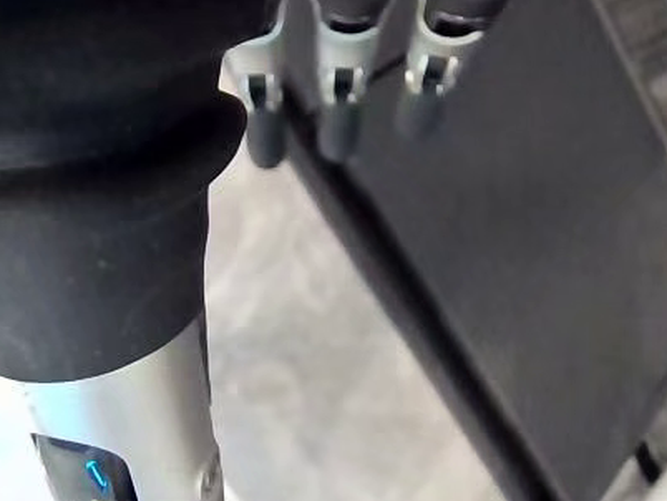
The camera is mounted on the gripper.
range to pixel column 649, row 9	24in
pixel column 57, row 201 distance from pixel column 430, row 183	14in
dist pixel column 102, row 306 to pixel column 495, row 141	16in
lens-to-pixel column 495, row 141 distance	16in
